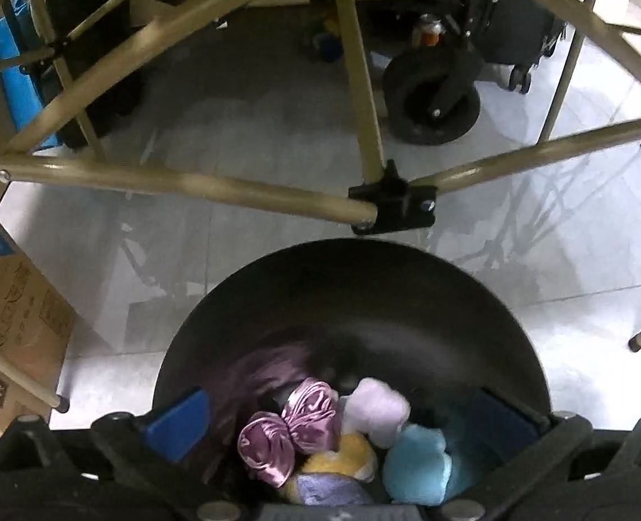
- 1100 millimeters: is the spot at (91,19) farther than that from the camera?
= No
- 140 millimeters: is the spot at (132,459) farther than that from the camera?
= No
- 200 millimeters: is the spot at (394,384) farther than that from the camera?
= Yes
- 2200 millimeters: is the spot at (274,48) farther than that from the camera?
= No
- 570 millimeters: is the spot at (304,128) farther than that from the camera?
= Yes
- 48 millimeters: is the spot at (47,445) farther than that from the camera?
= Yes
